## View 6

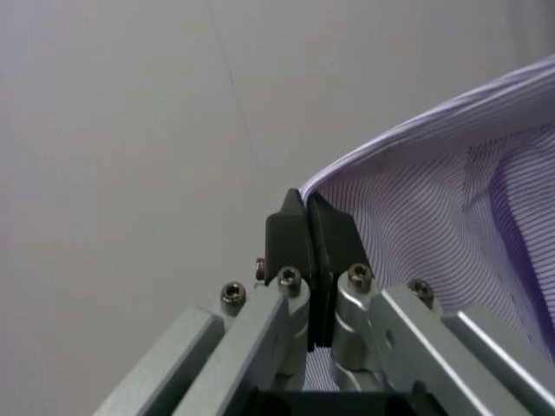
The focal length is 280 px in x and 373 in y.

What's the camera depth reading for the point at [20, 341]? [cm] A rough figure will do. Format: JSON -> {"estimate_cm": 34}
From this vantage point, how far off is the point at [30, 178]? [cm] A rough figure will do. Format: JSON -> {"estimate_cm": 34}
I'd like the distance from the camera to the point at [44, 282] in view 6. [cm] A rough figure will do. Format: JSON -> {"estimate_cm": 36}
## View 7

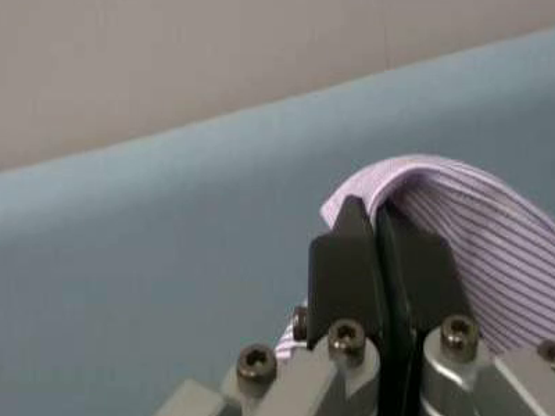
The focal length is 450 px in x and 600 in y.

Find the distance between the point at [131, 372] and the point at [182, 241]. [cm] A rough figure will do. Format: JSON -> {"estimate_cm": 19}
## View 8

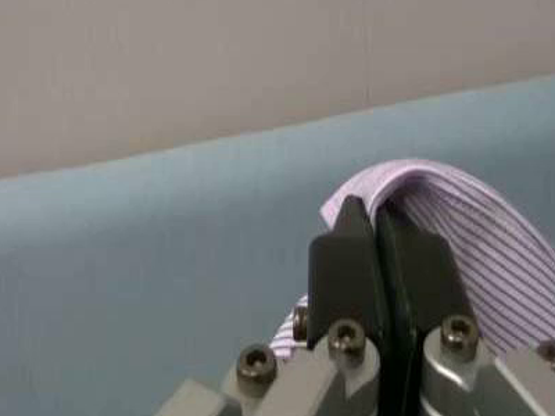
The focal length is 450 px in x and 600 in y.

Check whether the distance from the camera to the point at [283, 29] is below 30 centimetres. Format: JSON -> {"estimate": false}
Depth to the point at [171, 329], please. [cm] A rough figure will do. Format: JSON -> {"estimate_cm": 61}
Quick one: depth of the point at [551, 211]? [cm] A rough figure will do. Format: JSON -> {"estimate_cm": 53}
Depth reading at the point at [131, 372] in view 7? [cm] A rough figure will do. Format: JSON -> {"estimate_cm": 67}
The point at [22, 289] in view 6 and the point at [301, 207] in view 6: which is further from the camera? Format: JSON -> {"estimate": "point at [22, 289] in view 6"}
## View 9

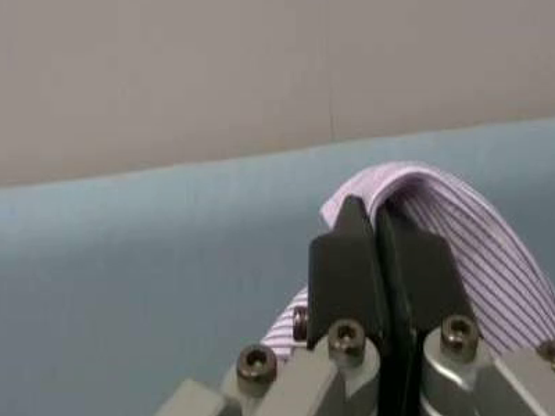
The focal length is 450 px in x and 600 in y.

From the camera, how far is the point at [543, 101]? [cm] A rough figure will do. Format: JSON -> {"estimate_cm": 65}
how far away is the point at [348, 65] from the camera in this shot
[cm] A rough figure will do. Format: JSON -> {"estimate_cm": 65}
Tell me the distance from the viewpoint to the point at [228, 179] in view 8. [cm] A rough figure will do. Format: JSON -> {"estimate_cm": 56}
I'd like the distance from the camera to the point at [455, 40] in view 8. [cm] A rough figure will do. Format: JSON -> {"estimate_cm": 63}
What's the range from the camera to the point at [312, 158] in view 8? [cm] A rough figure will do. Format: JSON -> {"estimate_cm": 55}
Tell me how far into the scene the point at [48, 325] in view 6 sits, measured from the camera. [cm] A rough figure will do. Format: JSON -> {"estimate_cm": 36}
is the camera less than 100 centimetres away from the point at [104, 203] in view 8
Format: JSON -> {"estimate": true}
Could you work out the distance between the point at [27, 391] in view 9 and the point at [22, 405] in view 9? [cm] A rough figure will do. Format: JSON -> {"estimate_cm": 2}
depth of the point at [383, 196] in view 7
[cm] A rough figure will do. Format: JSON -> {"estimate_cm": 15}
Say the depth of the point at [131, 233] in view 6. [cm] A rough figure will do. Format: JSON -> {"estimate_cm": 39}
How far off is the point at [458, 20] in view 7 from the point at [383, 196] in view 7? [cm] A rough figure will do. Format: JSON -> {"estimate_cm": 58}
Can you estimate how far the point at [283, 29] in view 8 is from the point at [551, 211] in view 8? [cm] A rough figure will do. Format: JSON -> {"estimate_cm": 40}
